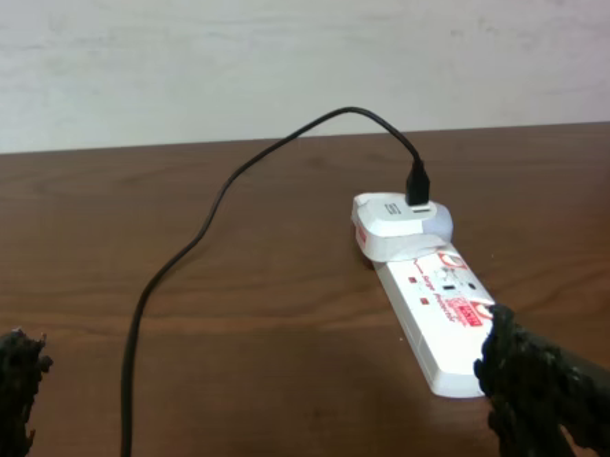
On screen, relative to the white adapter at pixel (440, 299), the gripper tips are lower.
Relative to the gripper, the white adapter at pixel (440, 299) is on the right.
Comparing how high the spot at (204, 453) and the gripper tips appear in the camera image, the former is lower.
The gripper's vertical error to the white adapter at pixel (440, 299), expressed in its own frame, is 11.3 cm down.
